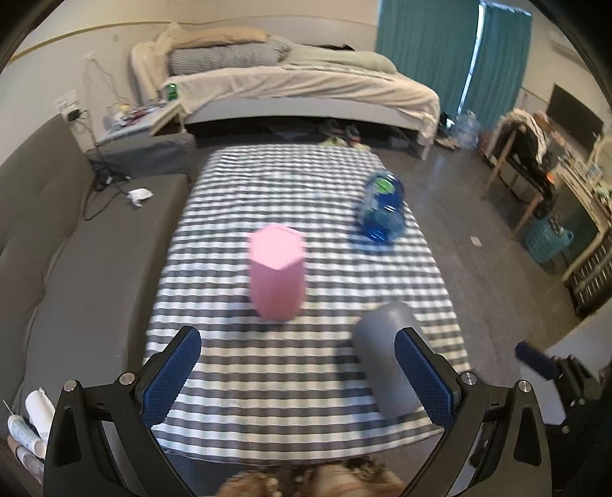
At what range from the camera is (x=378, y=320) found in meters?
0.204

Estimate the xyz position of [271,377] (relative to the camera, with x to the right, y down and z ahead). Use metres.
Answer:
(-0.027, 0.121, 0.224)

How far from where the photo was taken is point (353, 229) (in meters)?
0.357

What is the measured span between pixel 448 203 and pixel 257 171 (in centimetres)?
138.4

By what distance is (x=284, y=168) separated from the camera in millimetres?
456

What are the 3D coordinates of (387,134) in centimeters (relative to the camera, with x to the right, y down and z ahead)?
(79.8, -112.2, 174.9)

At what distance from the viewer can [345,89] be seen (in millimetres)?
1237

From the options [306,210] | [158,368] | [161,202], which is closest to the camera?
[158,368]

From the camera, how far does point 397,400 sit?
0.562 feet

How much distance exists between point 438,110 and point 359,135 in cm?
69.3

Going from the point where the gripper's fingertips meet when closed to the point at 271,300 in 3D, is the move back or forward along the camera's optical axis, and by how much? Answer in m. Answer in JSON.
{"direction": "forward", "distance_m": 0.100}

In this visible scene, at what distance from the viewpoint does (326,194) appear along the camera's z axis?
1.322 feet

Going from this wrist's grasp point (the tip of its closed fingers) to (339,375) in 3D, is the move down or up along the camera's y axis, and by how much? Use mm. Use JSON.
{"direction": "down", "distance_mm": 87}

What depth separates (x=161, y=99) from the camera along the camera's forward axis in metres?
1.105

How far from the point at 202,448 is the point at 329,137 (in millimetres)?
1926

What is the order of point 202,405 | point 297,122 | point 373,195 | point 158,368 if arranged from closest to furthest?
point 158,368 < point 202,405 < point 373,195 < point 297,122

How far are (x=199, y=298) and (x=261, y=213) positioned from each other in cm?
16.7

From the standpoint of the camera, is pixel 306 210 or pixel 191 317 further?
pixel 306 210

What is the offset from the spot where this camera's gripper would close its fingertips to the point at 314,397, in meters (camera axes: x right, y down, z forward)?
(0.018, 0.105, 0.082)

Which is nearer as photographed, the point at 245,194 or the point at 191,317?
the point at 191,317

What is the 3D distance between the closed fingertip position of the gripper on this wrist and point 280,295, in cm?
9.5

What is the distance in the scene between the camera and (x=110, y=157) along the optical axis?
71.5cm

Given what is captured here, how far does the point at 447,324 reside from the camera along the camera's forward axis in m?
0.262

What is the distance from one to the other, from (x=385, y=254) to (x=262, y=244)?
7.97 inches

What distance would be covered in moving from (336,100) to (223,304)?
1.569m

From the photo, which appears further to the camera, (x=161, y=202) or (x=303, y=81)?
(x=303, y=81)

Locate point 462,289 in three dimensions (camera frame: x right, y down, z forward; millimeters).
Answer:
(775, 129, 904)
